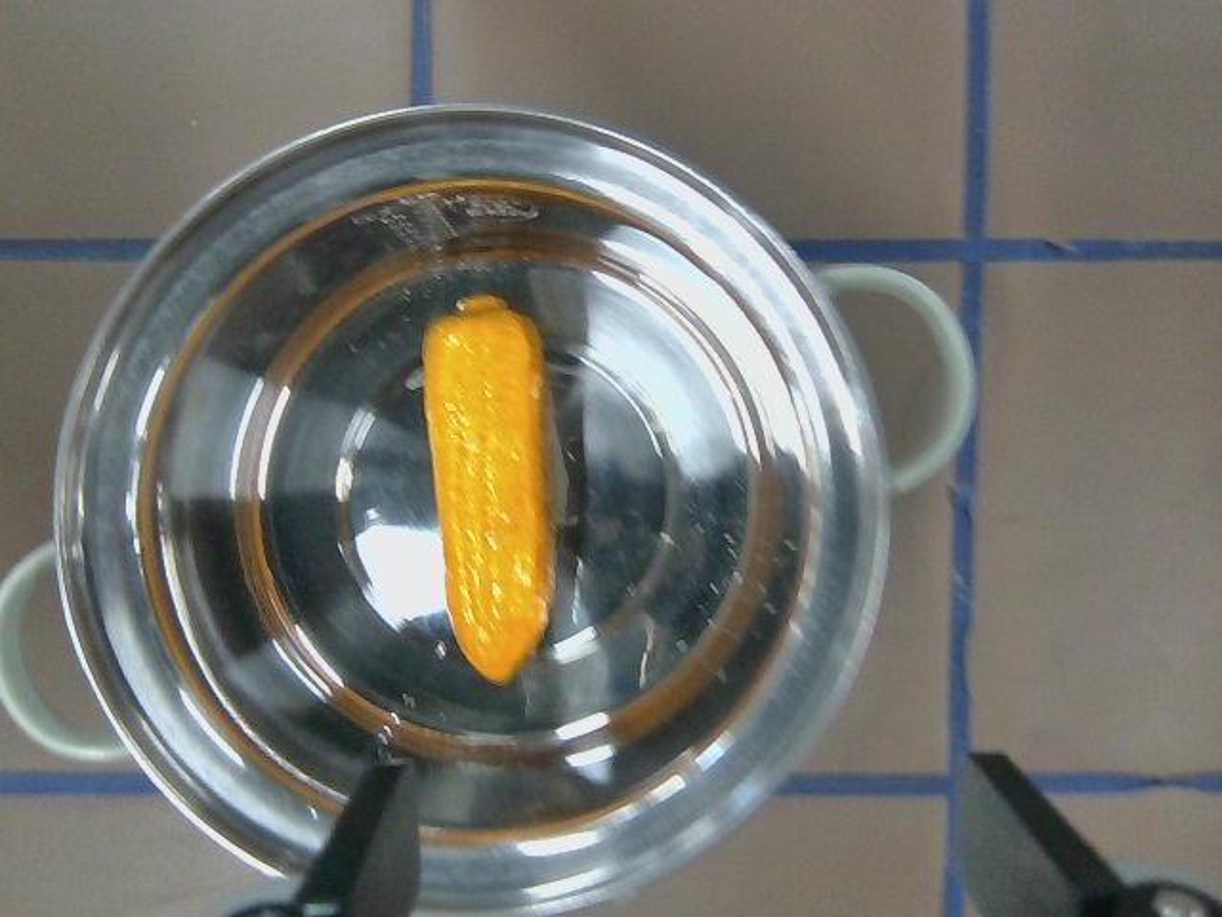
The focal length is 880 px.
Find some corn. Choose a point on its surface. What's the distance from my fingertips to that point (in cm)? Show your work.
Where the fingertips would meet: at (682, 784), depth ≈ 16.0 cm
Corn: at (485, 383), depth ≈ 30.7 cm
Forward = object depth - fingertip depth = 30.7 - 16.0 = 14.7 cm
Right of the fingertips ≈ -5.8 cm
Down from the fingertips ≈ -8.4 cm
Straight-line distance = √(forward² + right² + down²) = √(14.7² + (-5.8)² + (-8.4)²) = 17.9 cm
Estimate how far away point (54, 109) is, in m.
0.382
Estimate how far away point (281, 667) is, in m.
0.319
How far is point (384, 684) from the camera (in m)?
0.340
